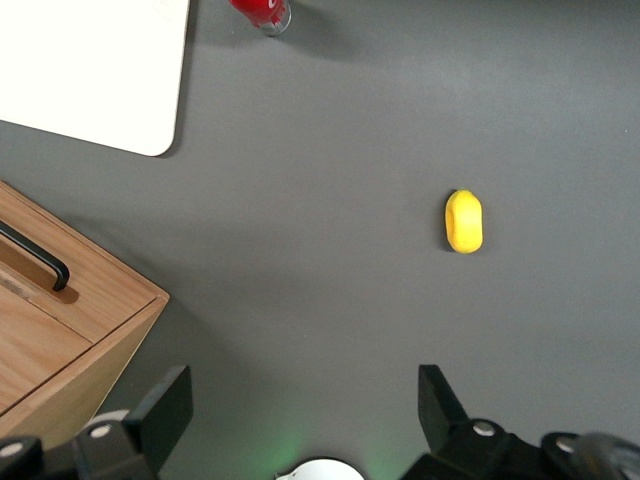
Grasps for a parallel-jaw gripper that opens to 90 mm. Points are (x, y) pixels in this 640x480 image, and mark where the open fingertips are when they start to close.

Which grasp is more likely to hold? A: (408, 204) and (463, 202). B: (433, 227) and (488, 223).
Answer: B

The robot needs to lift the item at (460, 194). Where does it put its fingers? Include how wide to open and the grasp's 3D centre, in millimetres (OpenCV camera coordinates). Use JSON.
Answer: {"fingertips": [[436, 222], [485, 218]], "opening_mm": 65, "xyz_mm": [183, -26, 518]}

